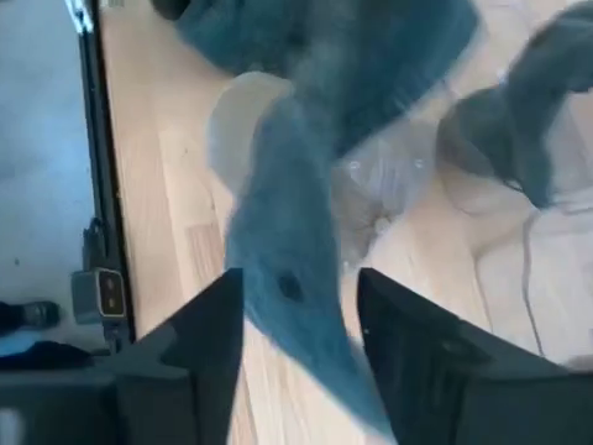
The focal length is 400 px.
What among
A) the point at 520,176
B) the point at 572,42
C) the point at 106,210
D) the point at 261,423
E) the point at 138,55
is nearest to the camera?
the point at 572,42

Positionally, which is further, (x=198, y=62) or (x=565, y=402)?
(x=198, y=62)

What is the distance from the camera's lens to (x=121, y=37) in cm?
45.9

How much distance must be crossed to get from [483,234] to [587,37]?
0.638 ft

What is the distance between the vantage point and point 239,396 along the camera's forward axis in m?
0.367

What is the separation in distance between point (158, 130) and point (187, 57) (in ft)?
0.305

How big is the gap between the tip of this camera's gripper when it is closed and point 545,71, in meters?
0.234

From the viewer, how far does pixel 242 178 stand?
15.42 inches

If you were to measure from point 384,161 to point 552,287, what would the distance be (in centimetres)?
19.5

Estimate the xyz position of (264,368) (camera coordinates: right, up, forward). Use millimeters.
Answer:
(-30, -136, 372)

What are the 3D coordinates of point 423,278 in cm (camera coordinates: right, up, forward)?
(11.9, -5.3, 38.8)

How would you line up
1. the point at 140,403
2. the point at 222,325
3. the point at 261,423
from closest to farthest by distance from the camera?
1. the point at 140,403
2. the point at 222,325
3. the point at 261,423

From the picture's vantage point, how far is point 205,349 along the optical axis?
62mm

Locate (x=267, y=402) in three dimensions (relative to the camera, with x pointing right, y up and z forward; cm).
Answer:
(-2.7, -16.4, 36.5)

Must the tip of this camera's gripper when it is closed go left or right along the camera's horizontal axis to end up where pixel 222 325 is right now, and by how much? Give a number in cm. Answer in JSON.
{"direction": "left", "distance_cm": 1.7}

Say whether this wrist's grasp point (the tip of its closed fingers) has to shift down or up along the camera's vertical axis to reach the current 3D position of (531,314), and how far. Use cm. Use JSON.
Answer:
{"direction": "down", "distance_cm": 6.6}

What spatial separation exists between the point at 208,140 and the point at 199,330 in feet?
1.209

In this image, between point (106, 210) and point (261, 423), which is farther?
point (106, 210)

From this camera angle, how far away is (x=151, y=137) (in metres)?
0.430

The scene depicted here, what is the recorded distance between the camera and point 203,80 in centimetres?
44.2

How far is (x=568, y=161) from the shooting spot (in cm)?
41.0

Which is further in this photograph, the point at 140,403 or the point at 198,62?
the point at 198,62

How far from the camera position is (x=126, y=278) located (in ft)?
1.299

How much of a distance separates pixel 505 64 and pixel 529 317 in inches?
10.24

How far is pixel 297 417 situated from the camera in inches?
14.24

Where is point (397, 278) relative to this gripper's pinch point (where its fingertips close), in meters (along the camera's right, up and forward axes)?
(0.091, -0.035, 0.279)

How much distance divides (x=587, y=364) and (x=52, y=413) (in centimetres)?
44.2
